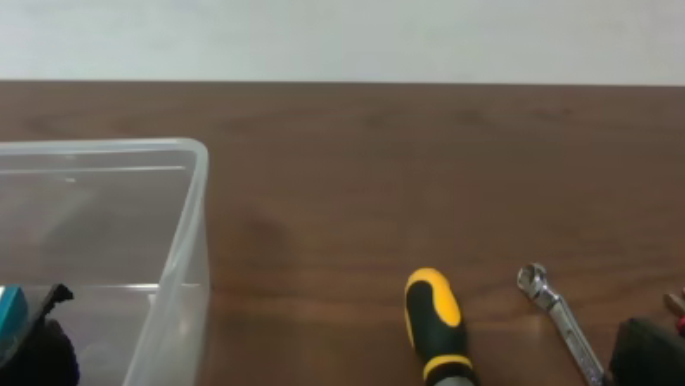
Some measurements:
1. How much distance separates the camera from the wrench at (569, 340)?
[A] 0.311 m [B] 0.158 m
A
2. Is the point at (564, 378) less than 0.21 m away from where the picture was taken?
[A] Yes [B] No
B
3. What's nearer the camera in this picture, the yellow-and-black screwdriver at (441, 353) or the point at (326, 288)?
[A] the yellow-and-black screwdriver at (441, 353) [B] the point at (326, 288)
A
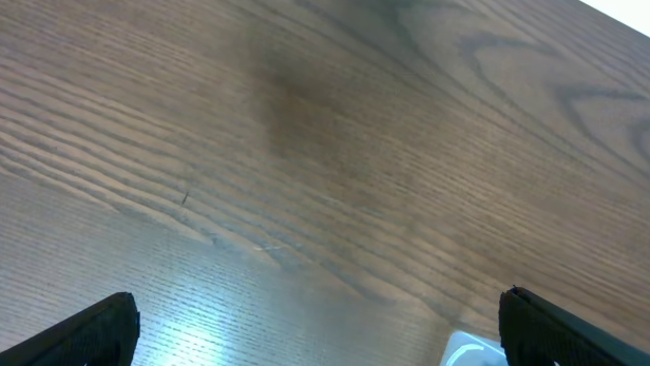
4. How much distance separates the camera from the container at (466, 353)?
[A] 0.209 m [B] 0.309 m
B
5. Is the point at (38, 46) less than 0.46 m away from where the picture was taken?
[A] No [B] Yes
B
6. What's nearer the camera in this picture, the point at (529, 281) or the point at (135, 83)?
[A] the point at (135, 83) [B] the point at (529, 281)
A
